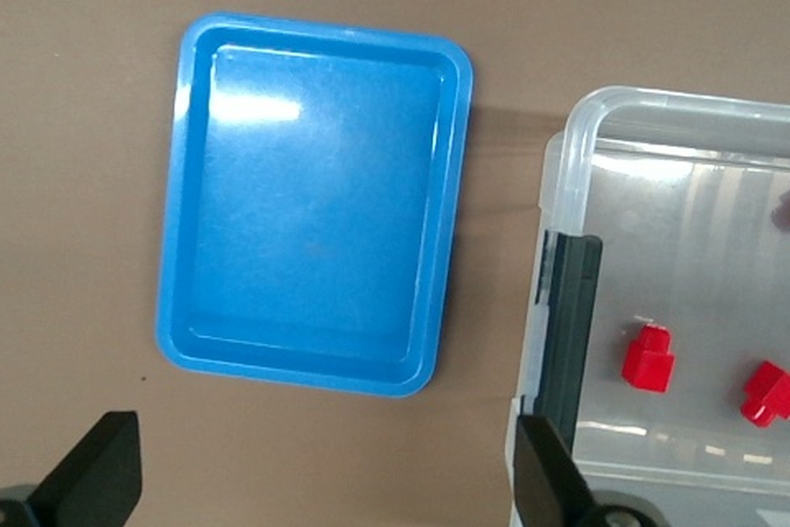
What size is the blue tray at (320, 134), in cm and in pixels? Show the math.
Actual size ≈ 33.2 cm
Opposite edges: (288, 382), (331, 25)
Size in the image = √((331 − 288)² + (382 − 25)²) = 360 px
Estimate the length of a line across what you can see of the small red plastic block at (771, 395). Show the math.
Actual size ≈ 5.8 cm
Opposite edges: (752, 422), (789, 372)
Size in the image = √((789 − 752)² + (422 − 372)²) = 62 px
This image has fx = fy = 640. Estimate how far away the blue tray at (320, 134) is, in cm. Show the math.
Distance from the camera = focal length × actual size / size in the image = 640 × 33.2 / 360 = 59.0 cm
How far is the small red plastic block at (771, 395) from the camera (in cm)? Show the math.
Distance from the camera = focal length × actual size / size in the image = 640 × 5.8 / 62 = 59.9 cm
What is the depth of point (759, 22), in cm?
58.3
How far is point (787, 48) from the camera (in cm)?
58.4
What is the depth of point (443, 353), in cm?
62.2
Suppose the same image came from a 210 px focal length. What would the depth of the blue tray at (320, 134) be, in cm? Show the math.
Distance from the camera = focal length × actual size / size in the image = 210 × 33.2 / 360 = 19.4 cm
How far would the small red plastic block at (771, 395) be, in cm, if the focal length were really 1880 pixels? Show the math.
Distance from the camera = focal length × actual size / size in the image = 1880 × 5.8 / 62 = 175.9 cm
